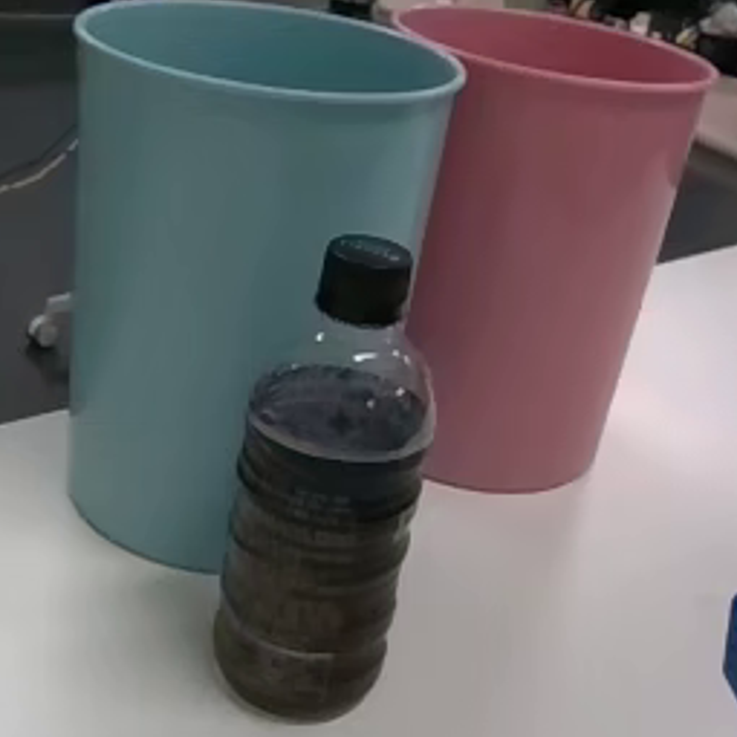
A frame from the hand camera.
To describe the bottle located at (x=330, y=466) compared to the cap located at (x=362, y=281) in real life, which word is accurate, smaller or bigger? Bigger.
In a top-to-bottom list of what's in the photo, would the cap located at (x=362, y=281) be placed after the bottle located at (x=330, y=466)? No.
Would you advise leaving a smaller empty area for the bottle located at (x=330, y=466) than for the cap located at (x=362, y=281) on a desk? No.
